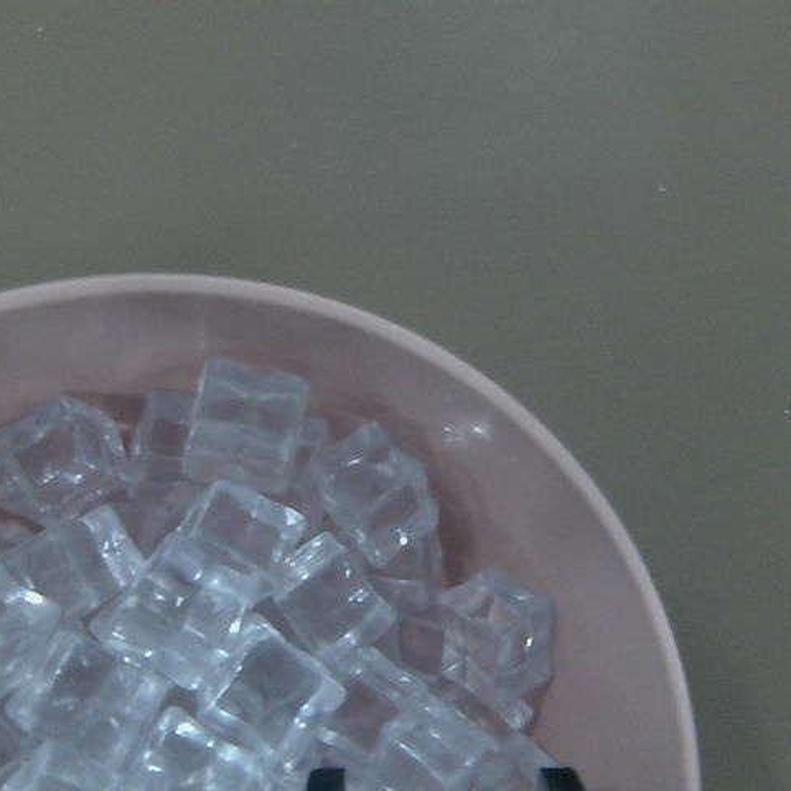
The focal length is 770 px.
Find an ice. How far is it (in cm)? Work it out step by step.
Location: (53, 462)
Opposite edges: (31, 412), (81, 513)
Size in pixels = √((81 - 31)² + (513 - 412)²) = 113 px
Physical size ≈ 2.6 cm
Distance from the camera = focal length × physical size / size in pixels = 770 × 2.6 / 113 = 17.7 cm
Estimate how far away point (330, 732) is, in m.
0.170
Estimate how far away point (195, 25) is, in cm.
23.9
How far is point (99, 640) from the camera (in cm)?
16.1
